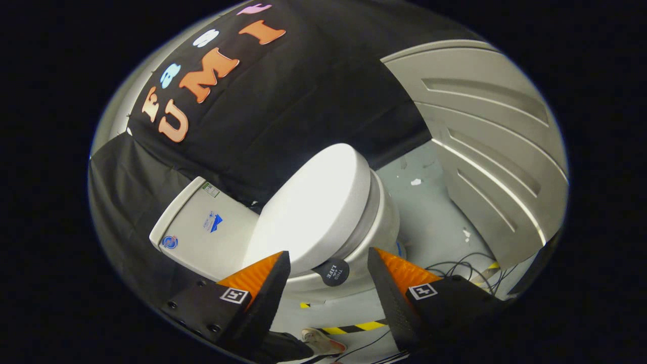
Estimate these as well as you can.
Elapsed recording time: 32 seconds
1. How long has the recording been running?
32 seconds
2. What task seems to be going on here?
The gripper seems to be working with the toilet, perhaps moving its lid or seat.
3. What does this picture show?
A fisheye view shows a gripper with orange-lined fingers in front of a white toilet, with black fabric and colourful letters behind it and a light grey panel to the right.
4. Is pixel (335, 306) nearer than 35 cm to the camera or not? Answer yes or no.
No
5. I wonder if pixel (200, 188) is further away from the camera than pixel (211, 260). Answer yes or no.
Yes
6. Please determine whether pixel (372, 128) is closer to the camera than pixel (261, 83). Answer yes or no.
No
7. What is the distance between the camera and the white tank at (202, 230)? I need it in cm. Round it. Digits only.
38
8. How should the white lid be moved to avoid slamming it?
Slowly, holding its edge
